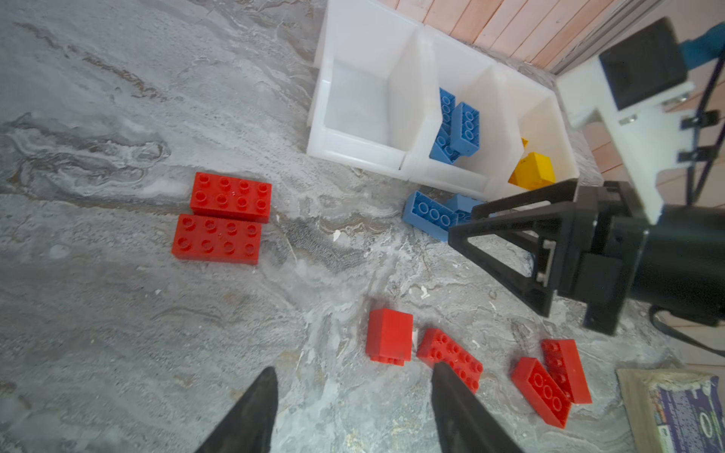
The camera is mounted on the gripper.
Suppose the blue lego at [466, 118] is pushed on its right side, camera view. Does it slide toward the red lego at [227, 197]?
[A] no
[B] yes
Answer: [B]
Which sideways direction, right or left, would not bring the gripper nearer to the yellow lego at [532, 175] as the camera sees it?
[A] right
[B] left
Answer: [B]
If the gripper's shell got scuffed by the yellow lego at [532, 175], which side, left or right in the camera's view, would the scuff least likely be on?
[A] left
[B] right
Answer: [A]
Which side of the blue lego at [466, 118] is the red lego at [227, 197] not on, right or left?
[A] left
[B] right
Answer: [B]
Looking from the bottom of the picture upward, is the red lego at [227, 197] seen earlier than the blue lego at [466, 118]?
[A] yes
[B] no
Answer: [A]
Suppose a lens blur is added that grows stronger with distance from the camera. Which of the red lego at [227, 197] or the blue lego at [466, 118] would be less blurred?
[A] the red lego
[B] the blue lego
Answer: [A]
